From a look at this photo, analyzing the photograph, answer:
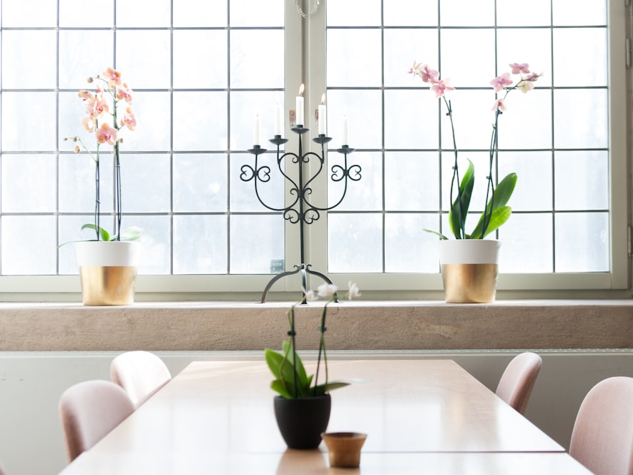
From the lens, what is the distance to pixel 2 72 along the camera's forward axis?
3.26 metres

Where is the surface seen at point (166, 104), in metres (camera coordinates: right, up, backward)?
(-0.72, 0.64, -3.26)

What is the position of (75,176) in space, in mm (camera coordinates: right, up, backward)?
(-1147, 291, -3230)

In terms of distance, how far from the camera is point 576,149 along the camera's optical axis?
3249 millimetres

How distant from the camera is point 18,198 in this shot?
3227 mm

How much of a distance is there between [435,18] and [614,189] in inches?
45.8

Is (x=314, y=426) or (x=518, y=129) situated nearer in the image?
(x=314, y=426)

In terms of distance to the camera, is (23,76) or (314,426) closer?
(314,426)

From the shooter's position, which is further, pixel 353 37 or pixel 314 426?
pixel 353 37

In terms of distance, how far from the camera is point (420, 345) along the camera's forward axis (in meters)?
2.82

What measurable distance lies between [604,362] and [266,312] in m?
1.38

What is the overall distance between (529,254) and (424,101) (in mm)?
881

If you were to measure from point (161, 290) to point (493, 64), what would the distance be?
1.91 m

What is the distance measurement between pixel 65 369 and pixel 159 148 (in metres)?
1.12

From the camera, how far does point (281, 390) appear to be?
146 cm

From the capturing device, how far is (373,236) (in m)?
3.24

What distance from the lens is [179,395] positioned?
2.01 m

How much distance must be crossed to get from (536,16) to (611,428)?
86.8 inches

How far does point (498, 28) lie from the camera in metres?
3.28

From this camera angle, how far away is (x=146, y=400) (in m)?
2.10

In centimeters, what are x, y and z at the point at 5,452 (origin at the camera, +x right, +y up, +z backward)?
(-124, -86, -271)
